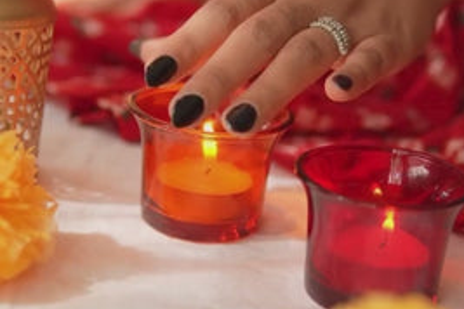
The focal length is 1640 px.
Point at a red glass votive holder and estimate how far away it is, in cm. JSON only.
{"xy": [377, 219], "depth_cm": 55.9}
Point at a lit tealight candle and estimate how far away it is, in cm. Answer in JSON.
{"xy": [371, 261], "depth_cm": 55.9}
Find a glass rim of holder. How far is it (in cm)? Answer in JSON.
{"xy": [386, 153], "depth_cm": 60.3}
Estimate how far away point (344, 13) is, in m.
0.636
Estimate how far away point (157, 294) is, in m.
0.574
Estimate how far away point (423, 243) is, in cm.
56.3
